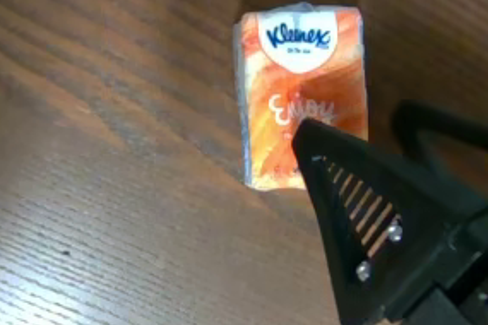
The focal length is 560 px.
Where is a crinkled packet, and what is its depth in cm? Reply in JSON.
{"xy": [300, 41], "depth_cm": 23.1}
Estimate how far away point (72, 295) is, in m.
0.262
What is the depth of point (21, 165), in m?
0.254
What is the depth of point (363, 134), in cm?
23.9
